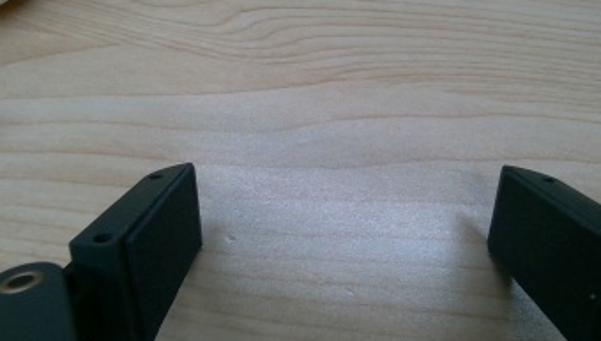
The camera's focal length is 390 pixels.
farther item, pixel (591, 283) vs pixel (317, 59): pixel (317, 59)
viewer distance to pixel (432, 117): 120 mm
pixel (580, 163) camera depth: 111 mm
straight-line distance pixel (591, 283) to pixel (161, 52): 135 mm
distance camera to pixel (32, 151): 117 mm
